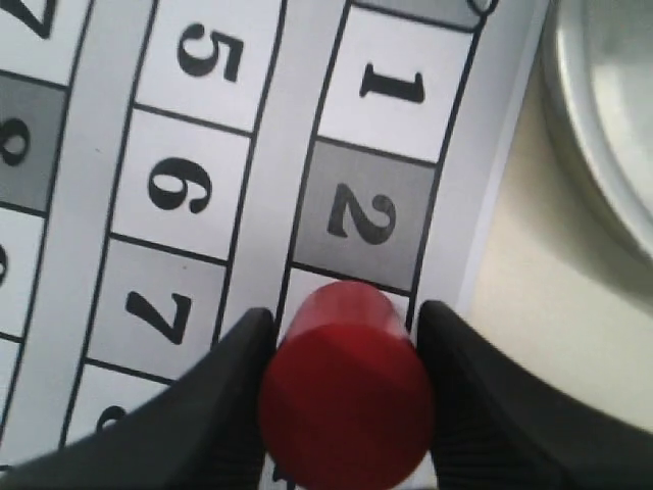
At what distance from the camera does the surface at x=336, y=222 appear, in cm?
~18.0 cm.

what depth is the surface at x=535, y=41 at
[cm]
~17.5 cm.

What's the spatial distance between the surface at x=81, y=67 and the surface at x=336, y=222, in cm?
~10.7 cm.

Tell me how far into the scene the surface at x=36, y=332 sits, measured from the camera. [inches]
~7.3 in.

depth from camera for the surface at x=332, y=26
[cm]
~17.9 cm.

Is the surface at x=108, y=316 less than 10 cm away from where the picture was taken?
No.

